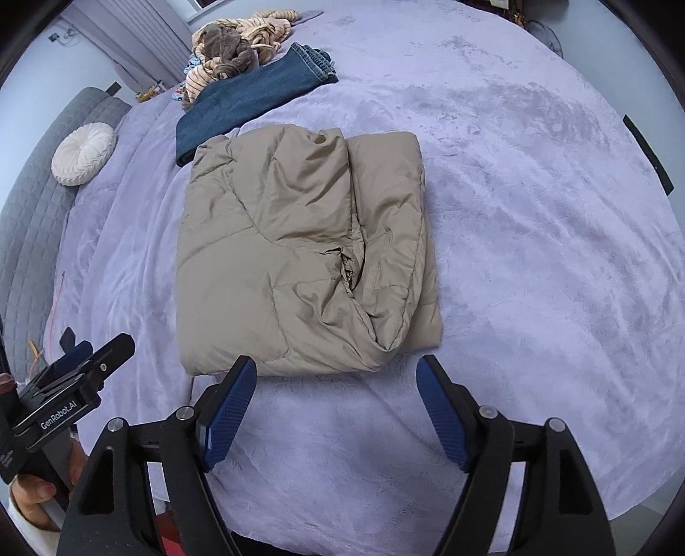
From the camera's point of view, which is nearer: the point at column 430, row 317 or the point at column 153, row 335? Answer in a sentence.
It looks like the point at column 430, row 317 is nearer.

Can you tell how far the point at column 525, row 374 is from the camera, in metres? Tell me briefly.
0.184m from the camera.

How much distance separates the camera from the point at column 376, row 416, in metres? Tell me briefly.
0.231m, roughly.

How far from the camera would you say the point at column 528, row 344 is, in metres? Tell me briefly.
Approximately 0.193m.

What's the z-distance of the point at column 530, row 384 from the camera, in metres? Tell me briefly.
Roughly 0.179m from the viewpoint.

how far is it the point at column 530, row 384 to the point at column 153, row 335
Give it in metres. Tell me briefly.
Somewhere around 0.527m.

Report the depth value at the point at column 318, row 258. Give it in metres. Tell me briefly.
Approximately 0.210m.

